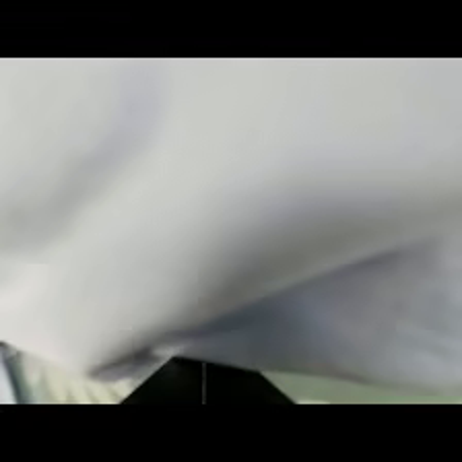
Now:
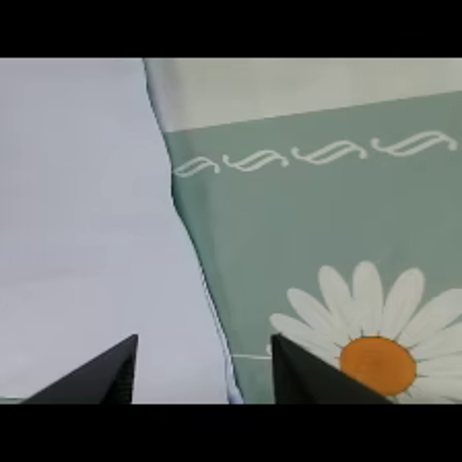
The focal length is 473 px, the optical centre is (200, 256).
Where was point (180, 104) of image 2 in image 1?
out of view
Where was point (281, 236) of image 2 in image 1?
out of view
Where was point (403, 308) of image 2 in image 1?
out of view
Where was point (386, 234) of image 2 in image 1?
out of view
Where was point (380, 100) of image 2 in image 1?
out of view
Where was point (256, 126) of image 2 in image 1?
out of view
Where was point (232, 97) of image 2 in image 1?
out of view
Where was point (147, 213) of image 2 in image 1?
out of view
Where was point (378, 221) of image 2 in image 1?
out of view
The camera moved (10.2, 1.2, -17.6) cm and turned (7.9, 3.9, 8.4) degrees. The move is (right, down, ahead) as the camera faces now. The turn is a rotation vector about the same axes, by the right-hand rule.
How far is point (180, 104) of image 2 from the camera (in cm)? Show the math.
Same point in image 1: out of view, so can't triangulate
Depth ≈ 25.3 cm
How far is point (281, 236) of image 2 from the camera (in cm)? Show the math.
Same point in image 1: out of view, so can't triangulate
Depth ≈ 26.0 cm
